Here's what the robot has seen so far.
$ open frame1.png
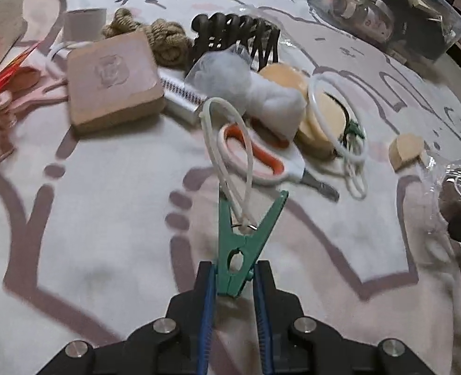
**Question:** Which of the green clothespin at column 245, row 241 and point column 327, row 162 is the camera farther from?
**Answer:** Point column 327, row 162.

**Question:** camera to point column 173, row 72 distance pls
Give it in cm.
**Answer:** Approx. 23.1 cm.

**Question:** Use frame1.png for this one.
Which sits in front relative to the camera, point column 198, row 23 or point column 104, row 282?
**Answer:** Point column 104, row 282.

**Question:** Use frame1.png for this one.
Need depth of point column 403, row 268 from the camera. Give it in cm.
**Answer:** Approx. 18.6 cm.

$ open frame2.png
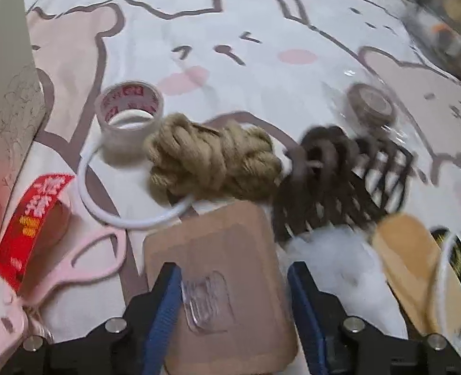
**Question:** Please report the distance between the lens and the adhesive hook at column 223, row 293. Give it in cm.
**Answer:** Approx. 11.4 cm.

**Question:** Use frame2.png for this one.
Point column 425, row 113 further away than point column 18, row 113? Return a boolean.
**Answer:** True

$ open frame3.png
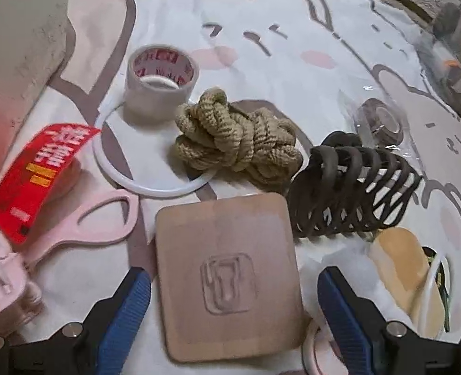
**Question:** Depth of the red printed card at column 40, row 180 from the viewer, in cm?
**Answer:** Approx. 10.9 cm.

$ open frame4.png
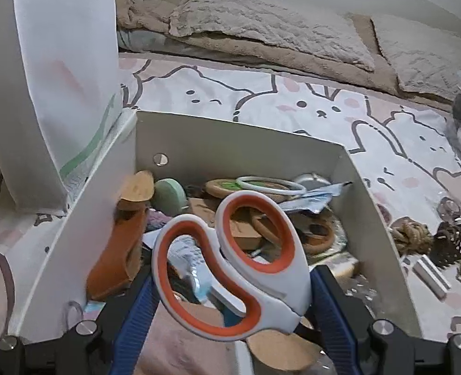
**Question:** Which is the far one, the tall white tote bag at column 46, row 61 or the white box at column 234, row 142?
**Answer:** The white box.

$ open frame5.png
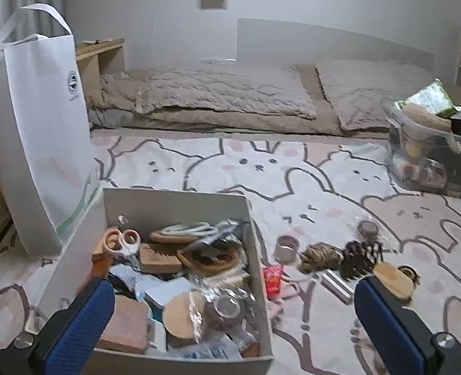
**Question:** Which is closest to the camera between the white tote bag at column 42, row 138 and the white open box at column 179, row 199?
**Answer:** The white tote bag.

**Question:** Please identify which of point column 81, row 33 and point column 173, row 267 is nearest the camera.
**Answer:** Point column 173, row 267.

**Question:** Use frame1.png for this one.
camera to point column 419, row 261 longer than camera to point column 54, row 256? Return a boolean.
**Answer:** True

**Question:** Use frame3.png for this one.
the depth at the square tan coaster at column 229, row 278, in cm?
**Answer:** Approx. 12.4 cm.

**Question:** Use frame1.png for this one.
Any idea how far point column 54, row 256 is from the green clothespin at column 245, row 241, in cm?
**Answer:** Approx. 9.4 cm.

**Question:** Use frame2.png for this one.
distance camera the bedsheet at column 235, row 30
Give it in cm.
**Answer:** Approx. 28.6 cm.

